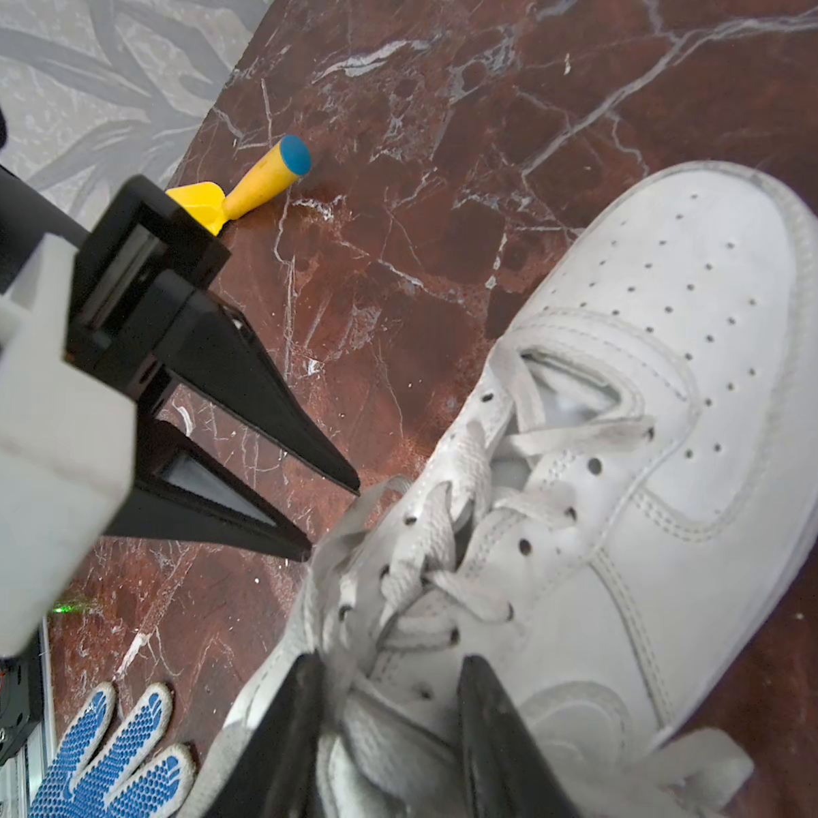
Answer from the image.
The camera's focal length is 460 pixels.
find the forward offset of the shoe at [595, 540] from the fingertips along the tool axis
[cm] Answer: About 2.2 centimetres
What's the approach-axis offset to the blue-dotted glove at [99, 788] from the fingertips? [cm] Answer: About 10.4 centimetres
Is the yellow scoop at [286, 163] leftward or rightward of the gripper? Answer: Left
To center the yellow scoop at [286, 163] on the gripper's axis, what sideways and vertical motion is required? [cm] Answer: Left: 6.4 centimetres, then up: 8.8 centimetres
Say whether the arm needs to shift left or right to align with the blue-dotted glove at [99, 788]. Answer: Left
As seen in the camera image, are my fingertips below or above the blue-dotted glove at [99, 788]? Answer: Above
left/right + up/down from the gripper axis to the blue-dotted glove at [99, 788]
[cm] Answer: Left: 18.3 centimetres, then down: 25.0 centimetres
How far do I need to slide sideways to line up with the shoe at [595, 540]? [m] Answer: Right: 0.050 metres
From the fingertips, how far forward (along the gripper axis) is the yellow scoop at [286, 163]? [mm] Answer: About 294 millimetres
